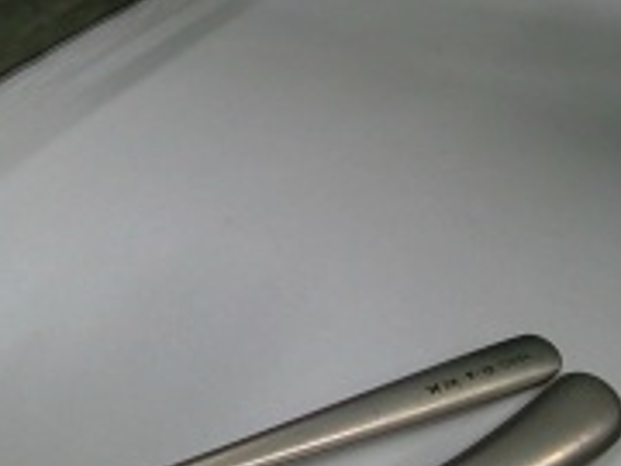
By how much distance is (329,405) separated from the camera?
0.534 feet

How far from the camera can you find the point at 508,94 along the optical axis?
272 mm

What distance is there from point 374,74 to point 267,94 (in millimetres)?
43

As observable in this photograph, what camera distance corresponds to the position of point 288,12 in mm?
291

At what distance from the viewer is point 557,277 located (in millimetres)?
206

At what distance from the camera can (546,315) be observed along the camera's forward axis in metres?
0.195

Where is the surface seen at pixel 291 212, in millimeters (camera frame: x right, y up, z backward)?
(-6, 6, -209)

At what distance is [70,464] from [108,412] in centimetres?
1.4

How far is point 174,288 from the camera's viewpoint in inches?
7.17

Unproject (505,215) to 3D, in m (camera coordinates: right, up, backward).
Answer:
(0.056, 0.005, -0.222)

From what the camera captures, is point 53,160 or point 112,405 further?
point 53,160

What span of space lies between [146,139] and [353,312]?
0.084 m

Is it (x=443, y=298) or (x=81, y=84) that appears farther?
(x=81, y=84)

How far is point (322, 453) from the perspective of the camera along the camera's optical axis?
0.155 meters

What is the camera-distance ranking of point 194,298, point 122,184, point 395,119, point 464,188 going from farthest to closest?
point 395,119
point 464,188
point 122,184
point 194,298

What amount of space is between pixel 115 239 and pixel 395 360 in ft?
0.252

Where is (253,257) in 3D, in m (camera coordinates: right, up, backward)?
(-0.015, -0.006, -0.194)

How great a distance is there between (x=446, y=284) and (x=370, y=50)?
117 millimetres

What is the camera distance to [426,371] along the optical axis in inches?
6.79

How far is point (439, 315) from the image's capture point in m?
0.190

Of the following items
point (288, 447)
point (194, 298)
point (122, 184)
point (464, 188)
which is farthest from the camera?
point (464, 188)

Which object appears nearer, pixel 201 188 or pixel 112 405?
pixel 112 405

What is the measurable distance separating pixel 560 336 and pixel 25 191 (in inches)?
5.69
